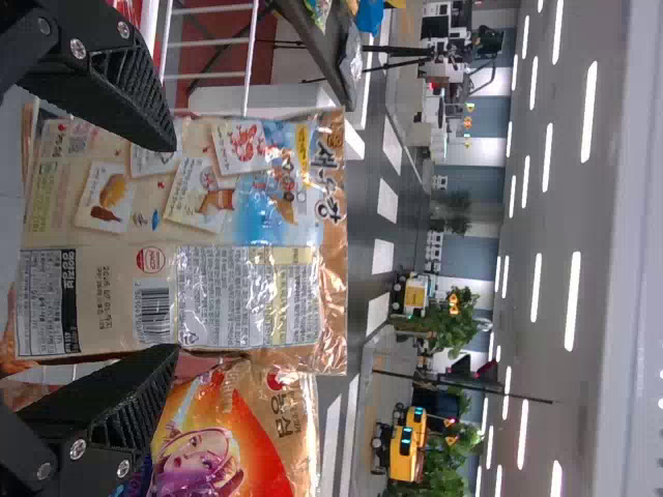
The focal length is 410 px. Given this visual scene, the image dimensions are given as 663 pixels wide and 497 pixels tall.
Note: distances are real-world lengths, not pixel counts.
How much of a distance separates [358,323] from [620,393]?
16.018ft

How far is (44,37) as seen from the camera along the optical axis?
8.9 cm

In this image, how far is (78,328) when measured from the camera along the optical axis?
0.739 feet

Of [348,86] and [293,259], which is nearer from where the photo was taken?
[293,259]

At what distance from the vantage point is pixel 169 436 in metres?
0.233

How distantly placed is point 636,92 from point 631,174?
0.153 ft

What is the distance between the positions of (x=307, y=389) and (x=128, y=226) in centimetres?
15.1

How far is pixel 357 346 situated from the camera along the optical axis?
16.601 feet

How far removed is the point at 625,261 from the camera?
228mm

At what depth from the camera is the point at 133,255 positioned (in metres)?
0.225

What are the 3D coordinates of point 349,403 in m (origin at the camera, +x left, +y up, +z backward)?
(-0.163, -1.922, -4.966)

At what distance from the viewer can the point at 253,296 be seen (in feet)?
0.779

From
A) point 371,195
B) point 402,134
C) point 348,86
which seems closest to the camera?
point 348,86

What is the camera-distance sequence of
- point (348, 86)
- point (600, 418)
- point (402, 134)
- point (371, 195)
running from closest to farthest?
point (600, 418), point (348, 86), point (371, 195), point (402, 134)

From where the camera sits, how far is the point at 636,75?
0.229 meters

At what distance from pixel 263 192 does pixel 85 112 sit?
0.117 meters

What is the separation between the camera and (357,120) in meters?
2.082

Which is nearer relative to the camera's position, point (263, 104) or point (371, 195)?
point (263, 104)

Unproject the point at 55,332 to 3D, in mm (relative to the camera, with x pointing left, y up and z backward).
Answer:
(156, -48, -225)

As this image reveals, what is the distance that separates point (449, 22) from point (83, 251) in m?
6.966

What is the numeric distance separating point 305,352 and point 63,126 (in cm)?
20.0

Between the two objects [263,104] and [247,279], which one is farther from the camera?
[263,104]

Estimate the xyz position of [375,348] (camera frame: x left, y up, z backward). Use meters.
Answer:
(-0.547, -1.429, -5.689)
